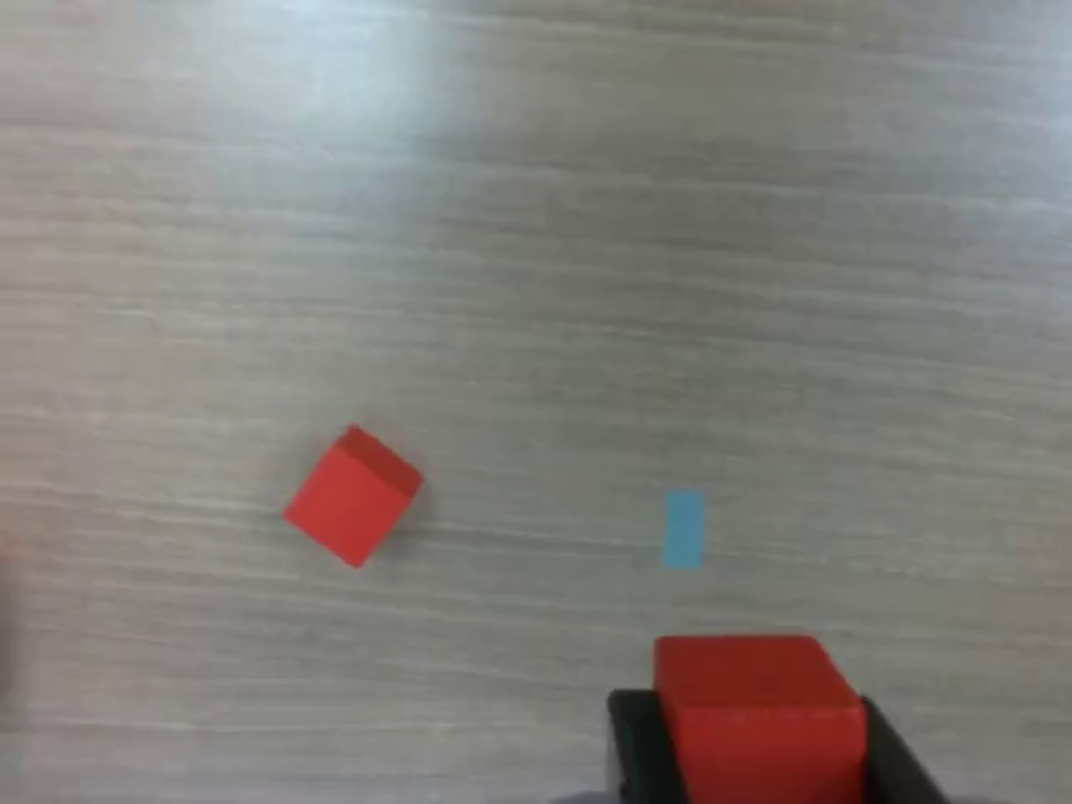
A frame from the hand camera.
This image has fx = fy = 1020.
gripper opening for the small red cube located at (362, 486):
2.6 cm
